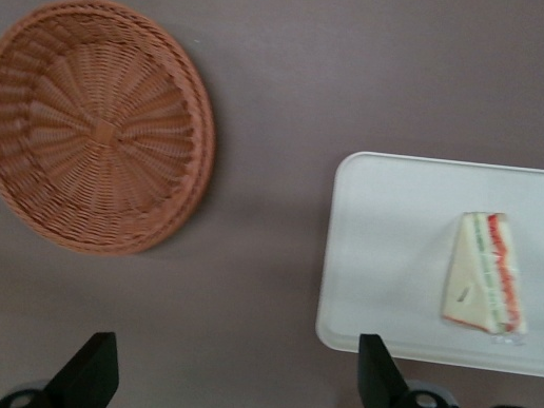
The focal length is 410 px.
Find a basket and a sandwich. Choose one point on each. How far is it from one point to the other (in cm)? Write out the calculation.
Basket: pixel (95, 138), depth ≈ 51.7 cm
Sandwich: pixel (483, 286), depth ≈ 44.0 cm
Gap in the image plane ≈ 48.5 cm
Depth gap = 51.7 − 44.0 = 7.7 cm
Total distance = √(gap in the image plane² + depth gap²) = √(48.5² + 7.7²) = 49.1 cm
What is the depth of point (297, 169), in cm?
51.2
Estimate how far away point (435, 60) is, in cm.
46.9
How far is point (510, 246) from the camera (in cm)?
46.3
